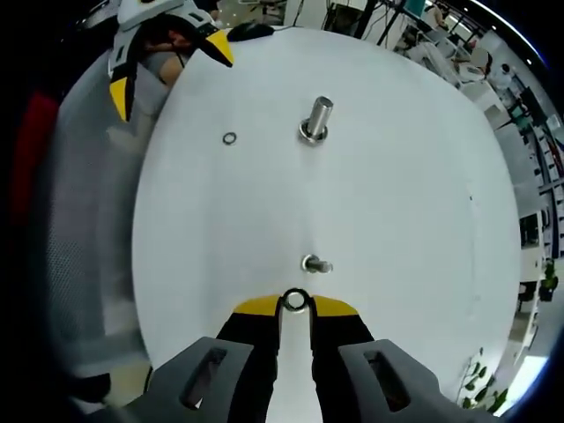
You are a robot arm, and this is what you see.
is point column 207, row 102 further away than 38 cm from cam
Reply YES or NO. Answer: NO
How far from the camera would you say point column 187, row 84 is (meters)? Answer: 0.231 m
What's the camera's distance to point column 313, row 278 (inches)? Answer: 7.6 in
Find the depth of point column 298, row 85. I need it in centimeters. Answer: 24.6 cm
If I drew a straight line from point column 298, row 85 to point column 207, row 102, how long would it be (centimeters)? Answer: 14.4 cm
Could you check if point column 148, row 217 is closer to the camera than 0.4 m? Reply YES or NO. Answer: YES
